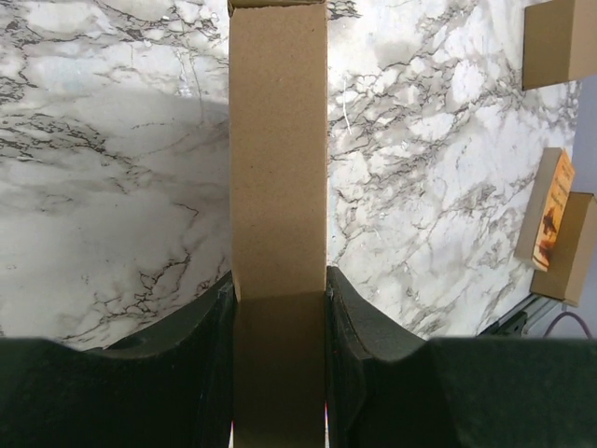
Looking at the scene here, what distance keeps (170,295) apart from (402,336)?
0.17 meters

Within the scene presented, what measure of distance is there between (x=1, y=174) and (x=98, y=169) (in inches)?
1.52

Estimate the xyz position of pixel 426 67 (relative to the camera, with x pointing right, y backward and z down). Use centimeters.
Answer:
(11.6, -33.8, -15.0)

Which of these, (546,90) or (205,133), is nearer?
(205,133)

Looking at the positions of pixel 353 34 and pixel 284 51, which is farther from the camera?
pixel 353 34

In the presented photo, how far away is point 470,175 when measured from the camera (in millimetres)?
423

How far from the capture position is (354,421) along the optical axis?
0.07m

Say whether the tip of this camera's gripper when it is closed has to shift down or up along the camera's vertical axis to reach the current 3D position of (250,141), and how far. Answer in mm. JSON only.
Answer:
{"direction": "up", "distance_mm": 45}

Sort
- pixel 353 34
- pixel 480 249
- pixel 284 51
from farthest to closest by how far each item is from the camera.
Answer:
pixel 480 249
pixel 353 34
pixel 284 51

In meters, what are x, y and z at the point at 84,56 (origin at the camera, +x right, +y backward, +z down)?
(-0.103, -0.171, -0.082)

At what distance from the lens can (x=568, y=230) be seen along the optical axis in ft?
1.95

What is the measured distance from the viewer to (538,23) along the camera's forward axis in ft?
1.42

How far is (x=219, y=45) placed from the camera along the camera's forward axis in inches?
8.32

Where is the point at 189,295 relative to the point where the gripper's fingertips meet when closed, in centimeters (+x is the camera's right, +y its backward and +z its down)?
(-6.3, -7.8, 2.3)

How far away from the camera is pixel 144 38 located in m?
0.19

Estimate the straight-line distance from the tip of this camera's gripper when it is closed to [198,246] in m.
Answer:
0.10

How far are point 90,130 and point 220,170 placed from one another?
0.07 m

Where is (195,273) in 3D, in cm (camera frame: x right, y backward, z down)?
(-6.6, -22.7, 2.7)

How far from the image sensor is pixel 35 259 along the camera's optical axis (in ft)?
0.57

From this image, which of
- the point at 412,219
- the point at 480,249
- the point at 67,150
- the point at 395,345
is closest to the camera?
the point at 395,345

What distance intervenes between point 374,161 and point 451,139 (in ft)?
0.41

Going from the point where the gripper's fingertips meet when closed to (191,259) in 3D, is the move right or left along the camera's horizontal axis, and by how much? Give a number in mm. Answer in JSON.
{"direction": "left", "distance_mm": 60}

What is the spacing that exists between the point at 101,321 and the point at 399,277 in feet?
0.88

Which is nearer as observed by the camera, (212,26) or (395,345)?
(395,345)

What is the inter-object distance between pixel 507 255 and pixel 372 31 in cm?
40.1

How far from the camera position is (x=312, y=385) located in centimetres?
11.5

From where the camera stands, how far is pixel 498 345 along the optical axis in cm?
3.4
